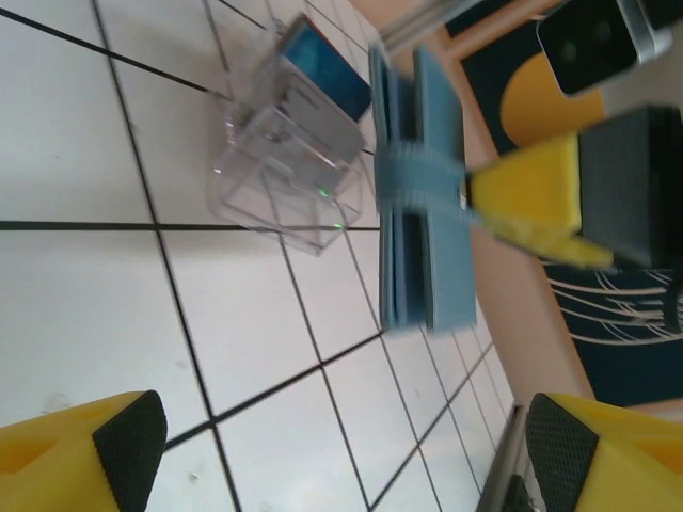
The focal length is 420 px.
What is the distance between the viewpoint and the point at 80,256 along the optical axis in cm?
17.5

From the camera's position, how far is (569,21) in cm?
19.1

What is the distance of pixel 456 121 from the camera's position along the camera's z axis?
0.172 meters

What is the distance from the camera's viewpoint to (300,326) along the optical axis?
283mm

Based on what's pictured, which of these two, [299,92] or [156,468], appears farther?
[299,92]

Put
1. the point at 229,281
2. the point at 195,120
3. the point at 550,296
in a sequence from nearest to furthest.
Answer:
1. the point at 229,281
2. the point at 195,120
3. the point at 550,296

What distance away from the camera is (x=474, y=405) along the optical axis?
519 millimetres

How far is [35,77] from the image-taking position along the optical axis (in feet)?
0.607

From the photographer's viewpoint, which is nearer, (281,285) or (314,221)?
(281,285)

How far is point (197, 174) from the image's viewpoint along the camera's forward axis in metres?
0.250

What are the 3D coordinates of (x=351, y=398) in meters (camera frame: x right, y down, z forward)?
(0.009, 0.101, 0.303)

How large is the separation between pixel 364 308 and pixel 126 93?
0.238 meters

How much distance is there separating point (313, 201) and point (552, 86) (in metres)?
0.588

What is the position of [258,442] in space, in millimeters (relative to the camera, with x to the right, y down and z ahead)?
(-42, 96, 219)

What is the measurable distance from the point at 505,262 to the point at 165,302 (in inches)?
25.84

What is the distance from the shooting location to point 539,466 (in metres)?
0.089

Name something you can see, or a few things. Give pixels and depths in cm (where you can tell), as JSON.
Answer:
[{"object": "clear tray", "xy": [256, 160]}, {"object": "credit cards", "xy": [320, 85], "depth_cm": 28.5}]

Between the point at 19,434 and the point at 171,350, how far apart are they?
127mm
